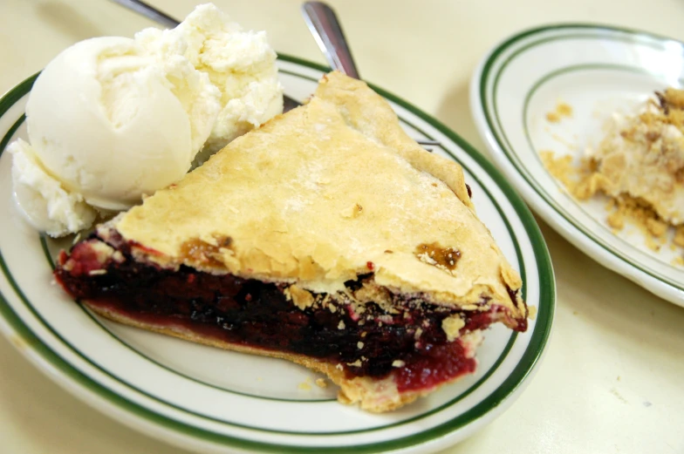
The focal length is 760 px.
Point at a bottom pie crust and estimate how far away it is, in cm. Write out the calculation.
Pixel: (347, 388)
Opposite edges: (85, 304), (455, 381)
Size in the image = sqrt((455 - 85)^2 + (381 - 304)^2) = 378 px
Real size: about 9.8 cm
Distance = focal length * real size / size in the image = 760 * 9.8 / 378 = 19.7 cm
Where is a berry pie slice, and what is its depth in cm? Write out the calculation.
Pixel: (313, 254)
Opposite edges: (62, 254), (519, 278)
Size in the image = sqrt((519 - 62)^2 + (278 - 254)^2) = 458 px
Real size: about 12.1 cm
Distance = focal length * real size / size in the image = 760 * 12.1 / 458 = 20.1 cm
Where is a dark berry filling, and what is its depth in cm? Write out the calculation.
Pixel: (278, 315)
Opposite edges: (55, 274), (523, 329)
Size in the image = sqrt((523 - 55)^2 + (329 - 274)^2) = 471 px
Real size: about 12.4 cm
Distance = focal length * real size / size in the image = 760 * 12.4 / 471 = 20.0 cm
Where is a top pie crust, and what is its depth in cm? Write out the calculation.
Pixel: (329, 208)
Opposite edges: (116, 219), (489, 233)
Size in the image = sqrt((489 - 116)^2 + (233 - 219)^2) = 373 px
Real size: about 10.1 cm
Distance = focal length * real size / size in the image = 760 * 10.1 / 373 = 20.6 cm
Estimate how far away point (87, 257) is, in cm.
18.4
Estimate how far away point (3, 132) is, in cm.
20.2
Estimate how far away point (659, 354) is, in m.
0.249
